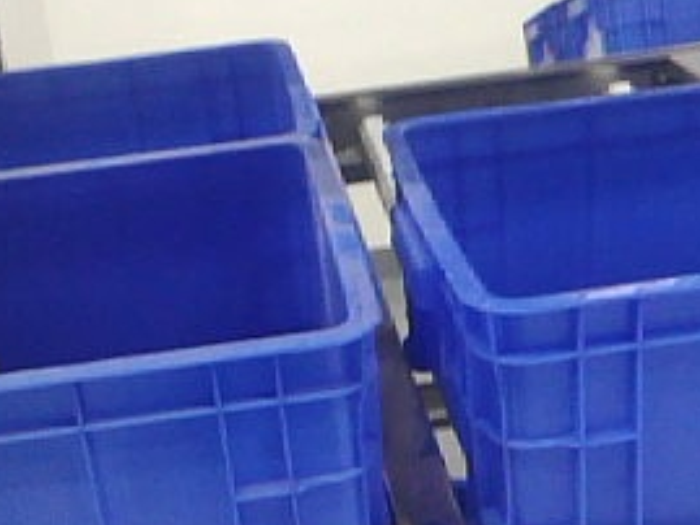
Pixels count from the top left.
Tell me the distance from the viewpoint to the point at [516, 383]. Approximately 60.8 cm.
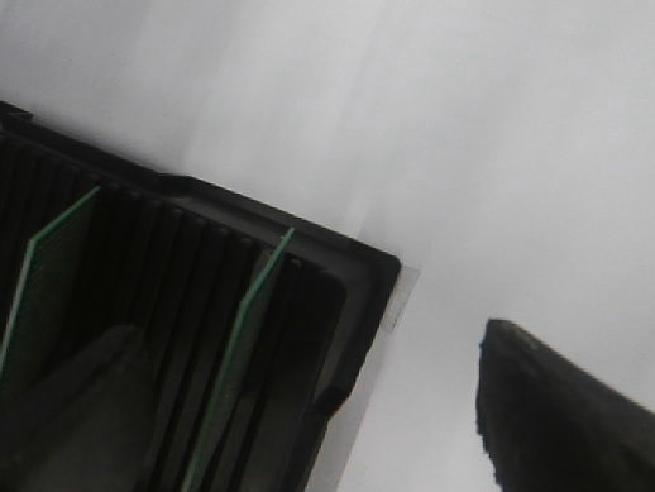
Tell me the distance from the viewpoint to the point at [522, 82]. Approximately 21.1 cm.
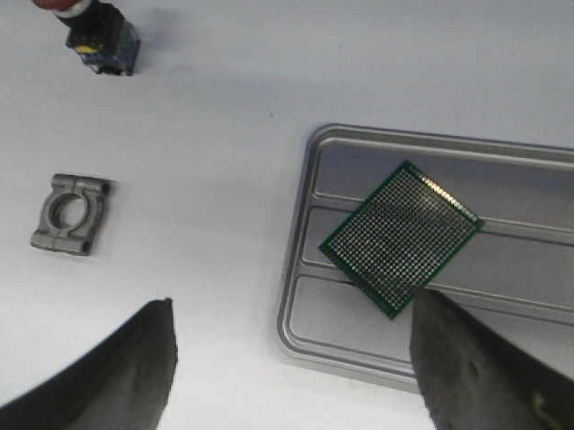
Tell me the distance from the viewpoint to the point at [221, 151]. Approximately 31.0 cm.
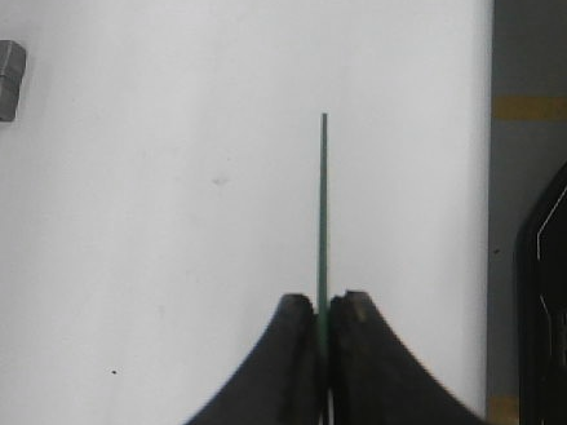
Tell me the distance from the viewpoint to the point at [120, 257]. Approximately 27.8 cm.
